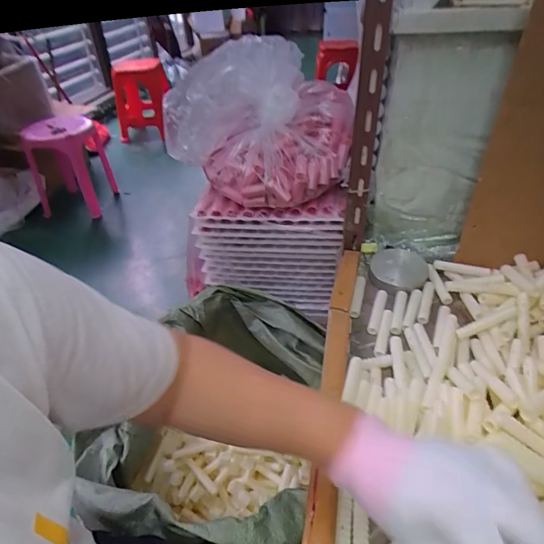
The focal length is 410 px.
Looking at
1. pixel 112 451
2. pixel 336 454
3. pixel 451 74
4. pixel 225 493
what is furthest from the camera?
pixel 225 493

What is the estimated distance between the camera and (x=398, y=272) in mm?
629

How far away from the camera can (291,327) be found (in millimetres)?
802

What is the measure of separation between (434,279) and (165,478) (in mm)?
561

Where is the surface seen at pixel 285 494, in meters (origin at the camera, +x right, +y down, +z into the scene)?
(0.017, 0.270, 0.494)

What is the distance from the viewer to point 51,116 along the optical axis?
76.74 inches

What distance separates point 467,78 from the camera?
1.864ft

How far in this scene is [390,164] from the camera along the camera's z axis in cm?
65.4

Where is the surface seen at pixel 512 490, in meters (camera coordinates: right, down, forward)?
(0.152, 0.138, 0.258)

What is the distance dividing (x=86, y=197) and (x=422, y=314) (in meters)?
1.989

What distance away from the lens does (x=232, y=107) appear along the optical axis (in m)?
0.808

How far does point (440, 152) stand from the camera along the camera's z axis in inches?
23.40

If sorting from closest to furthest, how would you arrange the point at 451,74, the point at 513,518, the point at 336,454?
the point at 513,518 → the point at 336,454 → the point at 451,74

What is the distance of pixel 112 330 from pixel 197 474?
519mm

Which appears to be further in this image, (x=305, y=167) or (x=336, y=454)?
(x=305, y=167)

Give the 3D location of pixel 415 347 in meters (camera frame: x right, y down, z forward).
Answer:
(0.188, 0.099, 0.536)

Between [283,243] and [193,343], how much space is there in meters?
0.414

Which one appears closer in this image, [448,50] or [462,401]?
[462,401]

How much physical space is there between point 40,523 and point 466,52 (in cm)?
61.1

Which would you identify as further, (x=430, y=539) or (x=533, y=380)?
(x=533, y=380)

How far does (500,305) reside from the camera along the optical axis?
1.833 feet

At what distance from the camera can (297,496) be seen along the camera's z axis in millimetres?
490

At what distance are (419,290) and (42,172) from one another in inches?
83.90
